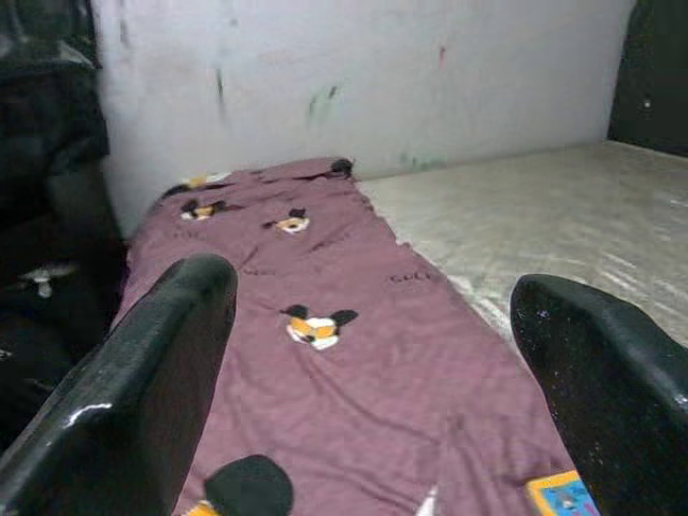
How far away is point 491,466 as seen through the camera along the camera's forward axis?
42.5cm

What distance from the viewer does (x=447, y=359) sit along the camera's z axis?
0.62m

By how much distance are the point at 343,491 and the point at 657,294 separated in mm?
644

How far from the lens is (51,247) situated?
0.96m

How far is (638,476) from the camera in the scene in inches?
2.47

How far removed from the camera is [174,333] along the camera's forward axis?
0.07 m

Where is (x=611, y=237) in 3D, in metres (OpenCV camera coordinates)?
(0.586, -0.045, 0.967)

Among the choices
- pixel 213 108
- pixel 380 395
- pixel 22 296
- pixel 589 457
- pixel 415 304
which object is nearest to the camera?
pixel 589 457

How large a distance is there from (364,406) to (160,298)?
0.52 meters

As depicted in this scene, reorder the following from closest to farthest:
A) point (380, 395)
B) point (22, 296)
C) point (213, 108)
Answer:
point (380, 395) → point (22, 296) → point (213, 108)

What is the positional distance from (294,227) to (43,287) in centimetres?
57.8

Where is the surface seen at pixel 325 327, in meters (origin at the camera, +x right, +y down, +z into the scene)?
(-0.034, 0.114, 0.719)

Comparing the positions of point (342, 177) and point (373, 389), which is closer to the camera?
point (373, 389)

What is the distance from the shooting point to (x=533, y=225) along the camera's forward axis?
3.446ft

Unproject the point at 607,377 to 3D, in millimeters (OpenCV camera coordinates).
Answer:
(41, 19, 68)

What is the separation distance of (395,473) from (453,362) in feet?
0.62

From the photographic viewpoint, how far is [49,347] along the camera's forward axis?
39.37 inches

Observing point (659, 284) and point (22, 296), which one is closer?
point (659, 284)

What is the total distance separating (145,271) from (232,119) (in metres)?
0.57

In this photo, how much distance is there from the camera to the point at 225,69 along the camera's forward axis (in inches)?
48.60

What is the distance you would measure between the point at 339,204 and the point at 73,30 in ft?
2.55

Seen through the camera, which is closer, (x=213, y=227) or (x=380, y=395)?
(x=380, y=395)

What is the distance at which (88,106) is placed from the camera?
95.9 centimetres
